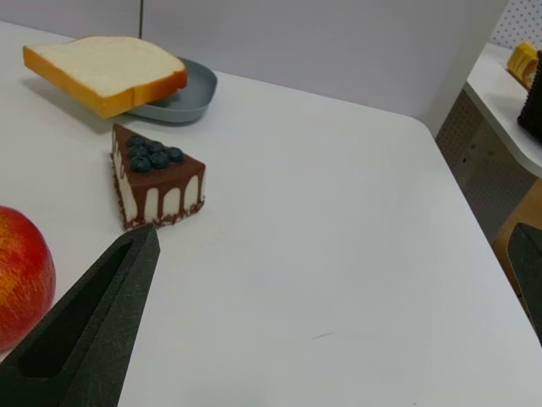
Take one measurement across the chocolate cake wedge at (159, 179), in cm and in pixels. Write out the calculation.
Actual size ≈ 6.6 cm
Edges: (155, 140), (165, 224)
Size in the image = sqrt((165 - 155)^2 + (224 - 140)^2) = 85 px
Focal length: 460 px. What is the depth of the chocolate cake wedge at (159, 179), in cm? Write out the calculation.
Distance = focal length * actual size / size in the image = 460 * 6.6 / 85 = 35.7 cm
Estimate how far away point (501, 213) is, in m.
1.255
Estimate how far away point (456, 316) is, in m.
0.391
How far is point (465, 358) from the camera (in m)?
0.358
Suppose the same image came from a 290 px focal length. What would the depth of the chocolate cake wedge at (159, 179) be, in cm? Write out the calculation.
Distance = focal length * actual size / size in the image = 290 * 6.6 / 85 = 22.5 cm
